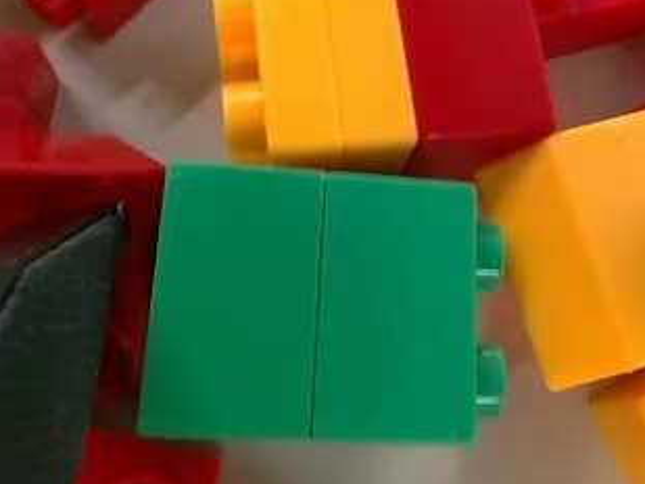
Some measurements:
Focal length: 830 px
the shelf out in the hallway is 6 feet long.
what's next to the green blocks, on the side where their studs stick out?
a yellow-orange block
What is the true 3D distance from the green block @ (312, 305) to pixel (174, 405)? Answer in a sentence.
It comes to 1.9 centimeters.
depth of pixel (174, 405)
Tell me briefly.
Looks like 9.3 centimeters.
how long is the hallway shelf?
the hallway shelf is 6 feet long.
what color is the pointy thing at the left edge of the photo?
dark grey or black
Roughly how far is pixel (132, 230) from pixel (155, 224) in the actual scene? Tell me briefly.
Looks like 0.3 centimeters.
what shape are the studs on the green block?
short round cylinders
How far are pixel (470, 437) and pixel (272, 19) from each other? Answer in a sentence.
They're about 5.7 centimeters apart.
